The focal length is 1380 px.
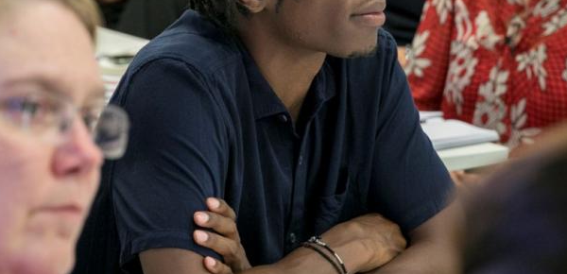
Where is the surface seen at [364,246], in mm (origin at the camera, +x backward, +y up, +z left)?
(-1845, -145, -108)

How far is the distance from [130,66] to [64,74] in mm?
746

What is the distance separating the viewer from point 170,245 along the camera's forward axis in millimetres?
1685

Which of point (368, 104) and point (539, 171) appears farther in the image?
point (368, 104)

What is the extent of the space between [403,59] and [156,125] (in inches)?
59.4

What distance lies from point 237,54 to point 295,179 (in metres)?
0.19

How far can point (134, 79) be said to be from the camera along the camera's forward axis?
1.78m

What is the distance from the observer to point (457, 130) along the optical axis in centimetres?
269

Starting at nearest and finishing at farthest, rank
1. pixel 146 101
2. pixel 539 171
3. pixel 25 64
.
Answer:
1. pixel 539 171
2. pixel 25 64
3. pixel 146 101

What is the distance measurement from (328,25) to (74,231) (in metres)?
0.90

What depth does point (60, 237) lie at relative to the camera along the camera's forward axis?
1060mm

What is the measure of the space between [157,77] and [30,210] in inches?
28.8

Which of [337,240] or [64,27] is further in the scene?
[337,240]

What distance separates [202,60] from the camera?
181cm

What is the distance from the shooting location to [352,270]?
1795mm

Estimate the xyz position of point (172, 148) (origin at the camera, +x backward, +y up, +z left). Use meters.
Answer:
(-1.73, -0.01, 0.14)

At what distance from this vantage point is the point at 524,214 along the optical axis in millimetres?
620

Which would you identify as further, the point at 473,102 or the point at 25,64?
the point at 473,102

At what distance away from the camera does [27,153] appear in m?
1.04

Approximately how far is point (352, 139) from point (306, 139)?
9cm

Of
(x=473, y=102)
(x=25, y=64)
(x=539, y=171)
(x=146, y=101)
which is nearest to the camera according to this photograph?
(x=539, y=171)

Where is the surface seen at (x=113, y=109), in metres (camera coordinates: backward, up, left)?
(-1.13, 0.02, 0.14)

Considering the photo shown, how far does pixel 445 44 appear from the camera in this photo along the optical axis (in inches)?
125
